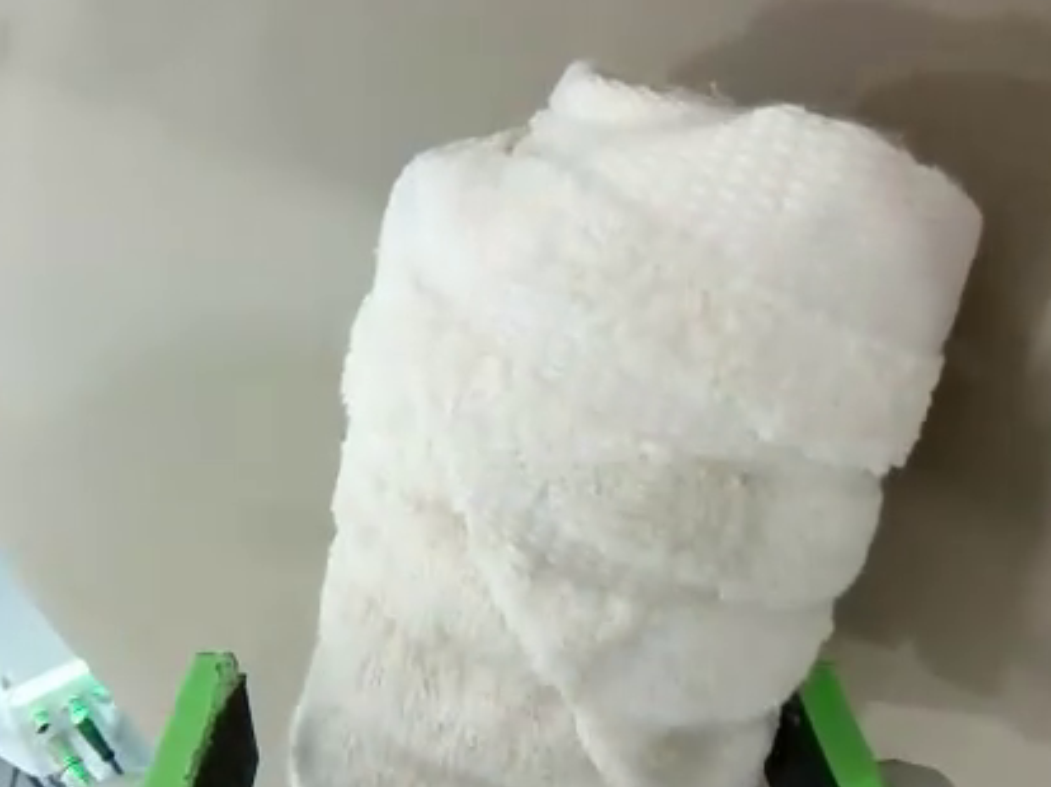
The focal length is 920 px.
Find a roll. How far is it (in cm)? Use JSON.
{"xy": [620, 577], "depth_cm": 10.2}
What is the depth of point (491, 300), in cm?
9.5
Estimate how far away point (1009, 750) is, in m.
0.139
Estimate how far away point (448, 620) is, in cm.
11.4
